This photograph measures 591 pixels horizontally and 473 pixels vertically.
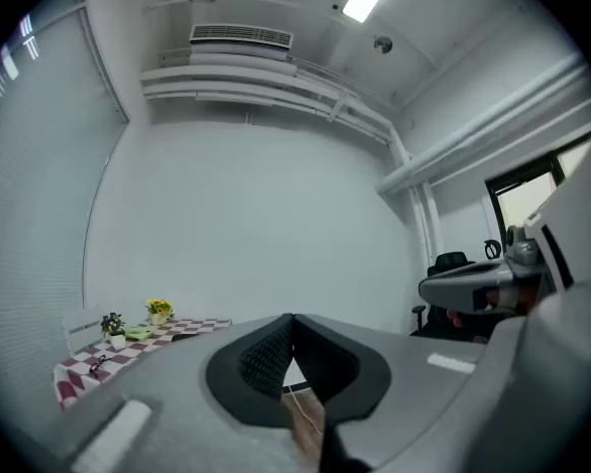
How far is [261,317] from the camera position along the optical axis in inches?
40.72

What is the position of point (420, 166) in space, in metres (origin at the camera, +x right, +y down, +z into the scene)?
(1.328, -0.752, 1.292)

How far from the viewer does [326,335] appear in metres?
0.074

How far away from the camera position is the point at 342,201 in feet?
5.123

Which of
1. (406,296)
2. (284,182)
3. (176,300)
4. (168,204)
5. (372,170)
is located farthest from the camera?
(372,170)

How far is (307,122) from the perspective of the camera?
171.8 centimetres

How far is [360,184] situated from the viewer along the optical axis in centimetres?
174.2

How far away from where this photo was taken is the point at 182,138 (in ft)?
3.697

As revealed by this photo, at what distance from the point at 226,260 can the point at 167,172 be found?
937mm

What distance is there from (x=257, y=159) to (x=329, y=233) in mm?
972

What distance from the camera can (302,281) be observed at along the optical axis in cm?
120.6

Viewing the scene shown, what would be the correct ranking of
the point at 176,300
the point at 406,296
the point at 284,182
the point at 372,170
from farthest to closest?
the point at 372,170 > the point at 406,296 > the point at 284,182 > the point at 176,300

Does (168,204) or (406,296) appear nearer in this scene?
(168,204)

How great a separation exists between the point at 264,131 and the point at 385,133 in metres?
1.588

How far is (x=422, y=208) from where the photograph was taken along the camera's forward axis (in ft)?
5.180

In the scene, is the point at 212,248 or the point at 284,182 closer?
the point at 212,248

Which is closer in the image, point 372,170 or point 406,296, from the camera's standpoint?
point 406,296

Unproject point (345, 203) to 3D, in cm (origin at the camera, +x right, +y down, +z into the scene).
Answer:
(53.3, -35.8, 157.0)

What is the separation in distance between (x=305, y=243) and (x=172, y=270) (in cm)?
105.5

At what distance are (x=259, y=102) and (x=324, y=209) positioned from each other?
1.295 meters

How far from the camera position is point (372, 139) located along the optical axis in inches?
85.73

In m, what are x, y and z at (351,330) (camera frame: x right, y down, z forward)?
(0.034, 0.056, 0.079)

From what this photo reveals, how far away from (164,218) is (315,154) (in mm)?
1586
